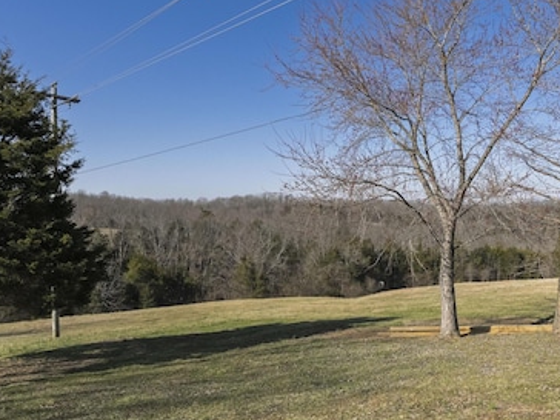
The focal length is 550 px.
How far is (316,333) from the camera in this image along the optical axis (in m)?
15.7

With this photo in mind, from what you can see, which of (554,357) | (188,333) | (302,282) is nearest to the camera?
(554,357)

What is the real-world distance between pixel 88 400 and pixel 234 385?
6.92 ft

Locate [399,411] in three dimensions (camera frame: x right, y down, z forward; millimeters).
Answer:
(1330, 2239, 6037)

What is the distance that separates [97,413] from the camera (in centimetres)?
703

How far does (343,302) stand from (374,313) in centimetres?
691

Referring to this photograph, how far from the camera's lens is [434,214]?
12526 millimetres

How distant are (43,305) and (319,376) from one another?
278 inches

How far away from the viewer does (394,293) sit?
102 feet

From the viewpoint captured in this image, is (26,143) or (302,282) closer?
(26,143)

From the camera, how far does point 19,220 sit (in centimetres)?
1173

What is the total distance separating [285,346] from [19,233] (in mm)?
6351

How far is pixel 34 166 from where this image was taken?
12.0m

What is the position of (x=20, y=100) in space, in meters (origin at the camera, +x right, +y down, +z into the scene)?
(-5.59, -2.36, 12.31)

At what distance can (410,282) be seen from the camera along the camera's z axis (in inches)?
2247

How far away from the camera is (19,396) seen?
28.9 ft

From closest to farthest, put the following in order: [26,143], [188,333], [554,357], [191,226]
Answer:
1. [554,357]
2. [26,143]
3. [188,333]
4. [191,226]

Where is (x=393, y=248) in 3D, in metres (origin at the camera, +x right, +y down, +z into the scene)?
(2.58, 0.88, 12.38)

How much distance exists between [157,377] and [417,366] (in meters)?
4.58

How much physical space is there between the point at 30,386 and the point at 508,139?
1040 centimetres

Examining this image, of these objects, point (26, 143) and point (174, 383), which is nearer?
point (174, 383)

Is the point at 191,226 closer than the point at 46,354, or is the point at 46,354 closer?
the point at 46,354

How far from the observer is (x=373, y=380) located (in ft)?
26.3
